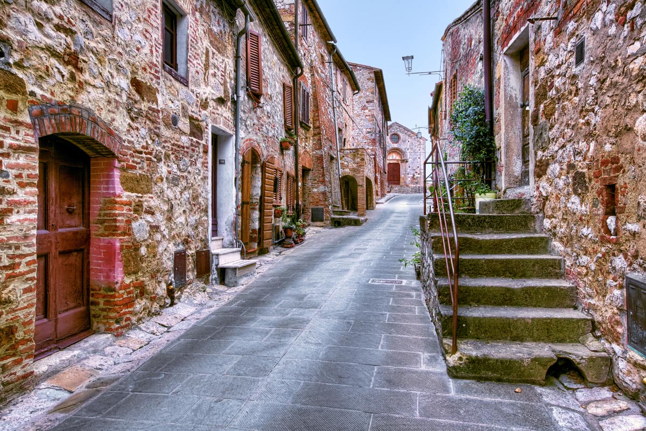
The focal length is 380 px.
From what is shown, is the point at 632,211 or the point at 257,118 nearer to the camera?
the point at 632,211

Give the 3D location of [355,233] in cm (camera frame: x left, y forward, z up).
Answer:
(-104, 1203, -57)

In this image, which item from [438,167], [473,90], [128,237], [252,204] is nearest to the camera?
[128,237]

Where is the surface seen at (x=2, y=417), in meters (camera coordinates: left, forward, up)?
(2.15, 2.55, -1.36)

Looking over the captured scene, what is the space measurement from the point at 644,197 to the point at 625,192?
0.71ft

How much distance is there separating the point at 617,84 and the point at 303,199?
11269 mm

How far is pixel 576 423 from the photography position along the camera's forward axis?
96.5 inches

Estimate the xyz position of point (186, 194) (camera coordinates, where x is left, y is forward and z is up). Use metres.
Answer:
(1.96, 5.43, 0.31)

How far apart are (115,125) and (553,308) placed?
4.68 metres

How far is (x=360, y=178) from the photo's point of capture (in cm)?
1717

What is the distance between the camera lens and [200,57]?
5.86 metres

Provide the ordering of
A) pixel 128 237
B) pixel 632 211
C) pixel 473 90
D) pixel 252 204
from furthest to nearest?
pixel 252 204 > pixel 473 90 > pixel 128 237 > pixel 632 211

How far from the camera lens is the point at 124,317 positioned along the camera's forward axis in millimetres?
4043

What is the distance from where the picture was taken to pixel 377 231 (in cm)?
1238

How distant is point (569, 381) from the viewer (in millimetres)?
2967

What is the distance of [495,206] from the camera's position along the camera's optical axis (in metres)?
5.08

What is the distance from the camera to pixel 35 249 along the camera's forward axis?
9.81ft

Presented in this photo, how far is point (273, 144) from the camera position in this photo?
9.55m

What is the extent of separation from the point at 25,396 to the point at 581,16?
549 centimetres

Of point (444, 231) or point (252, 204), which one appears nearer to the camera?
point (444, 231)

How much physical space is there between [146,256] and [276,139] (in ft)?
19.8

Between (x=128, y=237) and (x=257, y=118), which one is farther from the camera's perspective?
(x=257, y=118)

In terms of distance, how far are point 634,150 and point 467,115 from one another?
14.0 ft
